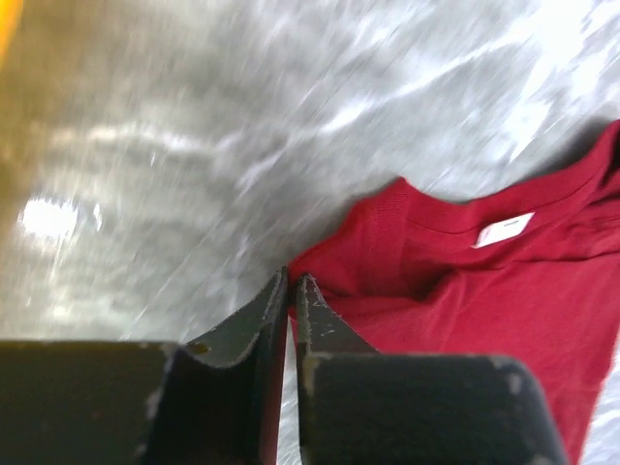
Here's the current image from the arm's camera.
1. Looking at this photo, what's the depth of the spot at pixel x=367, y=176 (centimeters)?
16.9
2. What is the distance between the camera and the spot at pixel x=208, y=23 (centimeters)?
12.3
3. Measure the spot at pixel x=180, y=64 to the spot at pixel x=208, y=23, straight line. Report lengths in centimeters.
1.6
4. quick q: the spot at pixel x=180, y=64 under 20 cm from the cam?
yep
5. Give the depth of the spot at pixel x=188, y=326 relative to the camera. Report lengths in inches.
6.6
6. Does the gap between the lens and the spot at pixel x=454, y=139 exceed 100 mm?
yep
